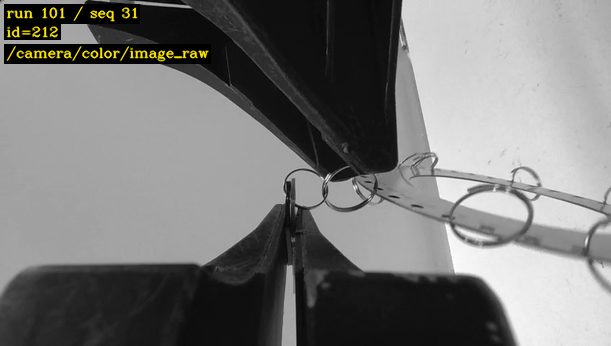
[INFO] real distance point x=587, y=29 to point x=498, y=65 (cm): 13.1
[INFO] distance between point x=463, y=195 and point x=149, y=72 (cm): 68.8
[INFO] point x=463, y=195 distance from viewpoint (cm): 59.0
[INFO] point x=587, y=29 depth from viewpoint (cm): 36.7
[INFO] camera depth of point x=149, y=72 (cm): 66.3
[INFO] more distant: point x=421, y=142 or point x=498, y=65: point x=421, y=142
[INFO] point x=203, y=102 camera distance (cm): 66.9
